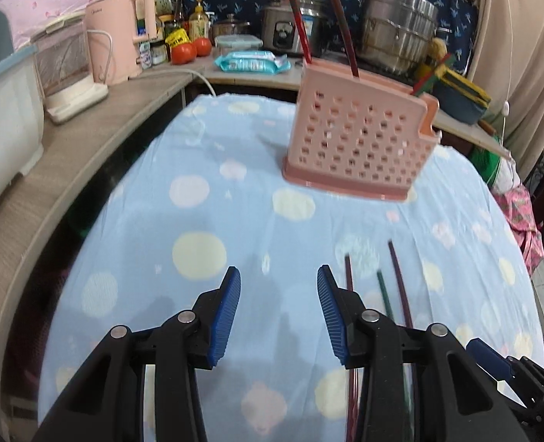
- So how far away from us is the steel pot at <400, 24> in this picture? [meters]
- 0.46 meters
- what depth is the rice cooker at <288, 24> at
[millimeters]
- 583 millimeters
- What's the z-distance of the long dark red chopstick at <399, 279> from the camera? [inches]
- 9 inches
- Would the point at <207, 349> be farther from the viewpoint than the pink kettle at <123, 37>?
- no
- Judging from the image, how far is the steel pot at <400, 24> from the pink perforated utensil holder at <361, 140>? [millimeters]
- 625 millimeters
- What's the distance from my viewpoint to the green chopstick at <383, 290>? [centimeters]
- 21 centimeters
